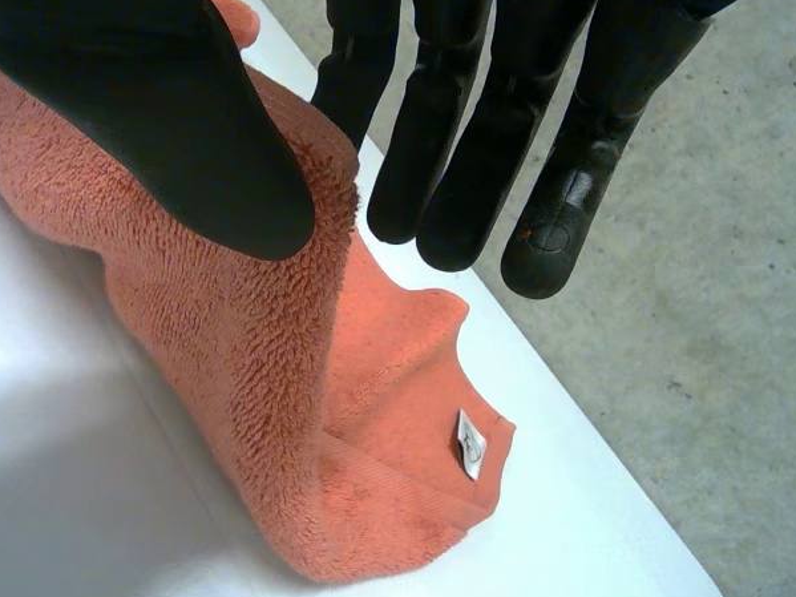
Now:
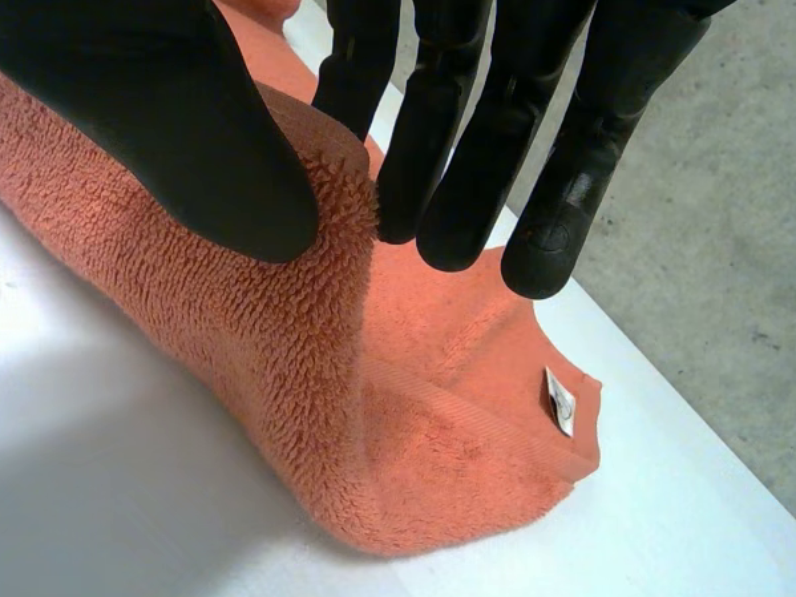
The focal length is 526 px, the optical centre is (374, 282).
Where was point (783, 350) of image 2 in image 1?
[694, 399]
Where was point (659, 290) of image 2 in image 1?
[587, 334]
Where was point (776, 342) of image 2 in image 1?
[688, 391]
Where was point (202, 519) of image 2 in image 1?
[83, 558]
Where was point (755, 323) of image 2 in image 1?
[671, 372]
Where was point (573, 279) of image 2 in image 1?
[509, 318]
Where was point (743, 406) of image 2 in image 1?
[657, 449]
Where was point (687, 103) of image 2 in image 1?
[621, 161]
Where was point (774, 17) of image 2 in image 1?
[698, 93]
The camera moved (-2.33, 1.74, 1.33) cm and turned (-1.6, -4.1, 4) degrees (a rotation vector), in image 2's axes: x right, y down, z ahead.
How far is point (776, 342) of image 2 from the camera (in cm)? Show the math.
In image 1: (688, 391)
Lens distortion: small
With the camera's turn undone = (688, 391) rotated by (1.6, 4.1, -4) degrees = (746, 356)
Disparity in x = 746 - 776 = -30 px
Pixels from centre = 746 - 374 = 372 px
Depth = (focal length * move right - pixels from centre * move ahead) / disparity = (526 * (-2.33) - 372 * 1.33) / (-30) = (-1225.58 - 494.76) / (-30) = -1720.34 / (-30) = 57.3 cm
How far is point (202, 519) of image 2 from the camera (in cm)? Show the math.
In image 1: (83, 558)
Lens distortion: small
With the camera's turn undone = (83, 558) rotated by (1.6, 4.1, -4) degrees = (152, 548)
Disparity in x = 152 - 202 = -50 px
Pixels from centre = 152 - 374 = -222 px
Depth = (focal length * move right - pixels from centre * move ahead) / disparity = (526 * (-2.33) - (-222) * 1.33) / (-50) = (-1225.58 - (-295.26)) / (-50) = -930.32 / (-50) = 18.6 cm
